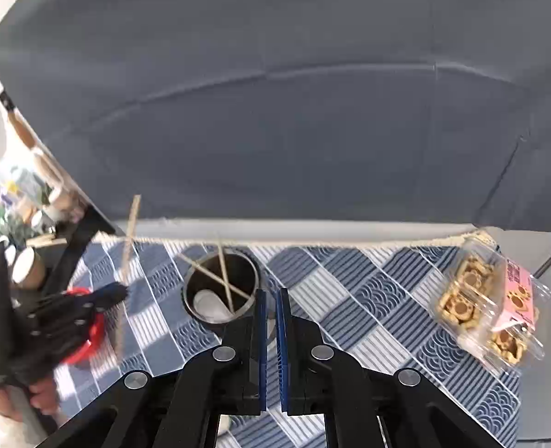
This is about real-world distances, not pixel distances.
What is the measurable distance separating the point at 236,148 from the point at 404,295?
0.367 m

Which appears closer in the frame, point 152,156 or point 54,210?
point 152,156

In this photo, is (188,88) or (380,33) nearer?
(380,33)

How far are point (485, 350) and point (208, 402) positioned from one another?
42.8 centimetres

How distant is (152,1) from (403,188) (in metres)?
0.462

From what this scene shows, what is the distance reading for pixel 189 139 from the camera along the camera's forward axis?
434 millimetres

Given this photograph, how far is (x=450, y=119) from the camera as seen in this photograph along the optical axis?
308 mm

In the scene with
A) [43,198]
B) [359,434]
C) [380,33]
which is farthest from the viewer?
[43,198]

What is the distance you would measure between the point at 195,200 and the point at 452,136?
1.602ft

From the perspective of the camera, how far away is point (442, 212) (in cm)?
45.7

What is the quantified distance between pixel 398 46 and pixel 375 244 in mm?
350

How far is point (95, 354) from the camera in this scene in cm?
47.1

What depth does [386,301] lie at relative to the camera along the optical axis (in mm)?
435

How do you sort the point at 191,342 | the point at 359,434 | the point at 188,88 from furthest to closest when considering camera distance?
the point at 191,342
the point at 188,88
the point at 359,434

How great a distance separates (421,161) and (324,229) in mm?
237

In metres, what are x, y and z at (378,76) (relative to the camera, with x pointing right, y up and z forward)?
(0.125, 0.177, 0.291)

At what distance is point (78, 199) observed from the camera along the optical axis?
2.131ft

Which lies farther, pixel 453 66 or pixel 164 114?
pixel 164 114

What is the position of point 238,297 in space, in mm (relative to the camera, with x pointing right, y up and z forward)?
(-54, -106, 397)

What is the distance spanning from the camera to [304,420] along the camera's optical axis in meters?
0.346

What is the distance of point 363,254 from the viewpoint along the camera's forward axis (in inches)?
19.59

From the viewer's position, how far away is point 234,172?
0.483 m

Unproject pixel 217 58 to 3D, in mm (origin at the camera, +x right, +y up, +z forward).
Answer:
(-71, 211, 310)
